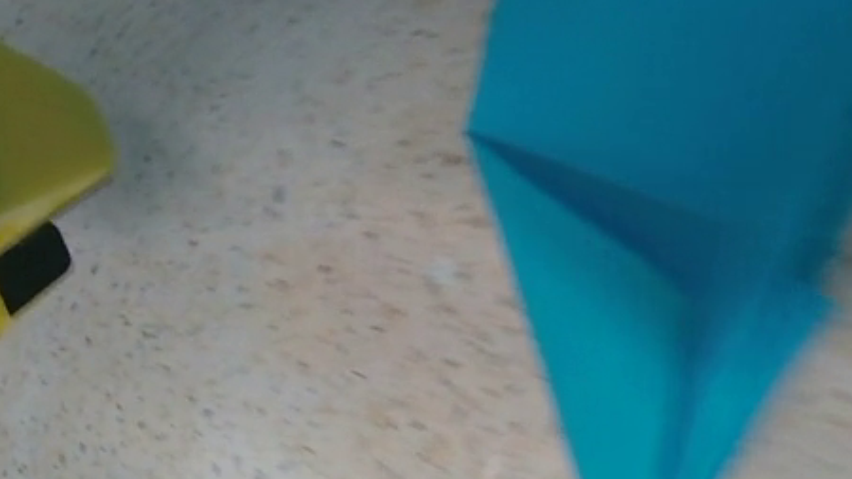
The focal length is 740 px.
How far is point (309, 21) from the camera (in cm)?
22.5
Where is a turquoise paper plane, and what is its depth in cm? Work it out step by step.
Location: (692, 99)
Edges: (471, 135), (839, 231)
Apparent span = sqrt((839 - 471)^2 + (231 - 135)^2) = 380 px
Physical span: about 9.2 cm
Depth = focal length * physical span / apparent span = 740 * 9.2 / 380 = 17.9 cm
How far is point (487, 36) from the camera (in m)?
0.196
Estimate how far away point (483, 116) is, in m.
0.196
